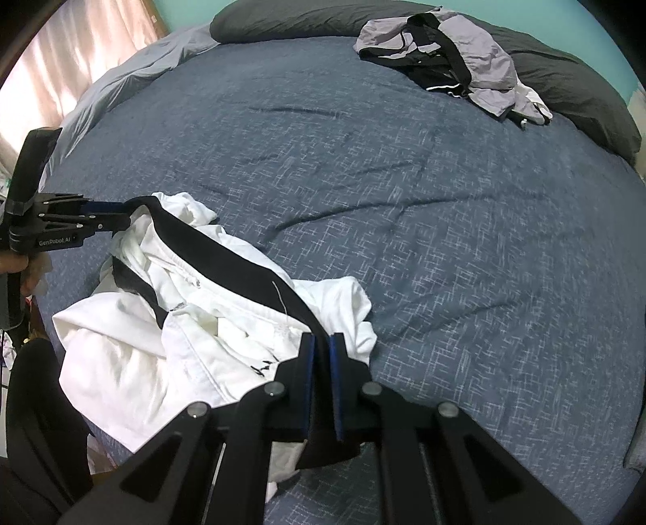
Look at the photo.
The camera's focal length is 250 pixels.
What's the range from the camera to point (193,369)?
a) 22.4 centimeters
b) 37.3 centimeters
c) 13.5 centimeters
c) 13.5 centimeters
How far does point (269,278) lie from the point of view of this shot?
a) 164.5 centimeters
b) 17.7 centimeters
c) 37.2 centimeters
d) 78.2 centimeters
b) 17.7 centimeters
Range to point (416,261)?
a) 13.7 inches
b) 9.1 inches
b) 9.1 inches
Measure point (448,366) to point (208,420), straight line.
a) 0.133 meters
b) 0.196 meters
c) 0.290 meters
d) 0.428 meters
b) 0.196 meters
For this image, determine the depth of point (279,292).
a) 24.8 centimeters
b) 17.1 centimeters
b) 17.1 centimeters
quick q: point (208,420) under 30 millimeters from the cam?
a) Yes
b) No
b) No
